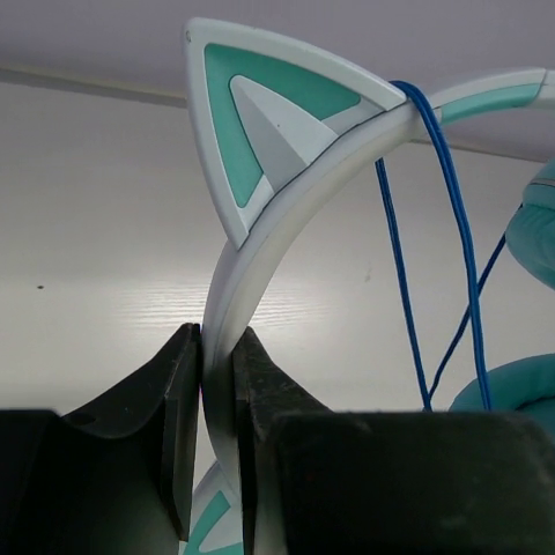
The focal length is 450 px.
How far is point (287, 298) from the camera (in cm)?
49.7
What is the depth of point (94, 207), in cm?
45.1
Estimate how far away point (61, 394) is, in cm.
40.4
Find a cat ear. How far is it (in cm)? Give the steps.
Position in the image: (271, 98)
Edge pixels: (188, 22), (312, 162)
Span in pixels = sqrt((312 - 188)^2 + (162 - 22)^2) = 187 px
Real span: about 4.2 cm
Depth = focal length * real span / span in pixels = 450 * 4.2 / 187 = 10.1 cm
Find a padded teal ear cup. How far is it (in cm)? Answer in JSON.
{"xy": [553, 234], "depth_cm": 12.7}
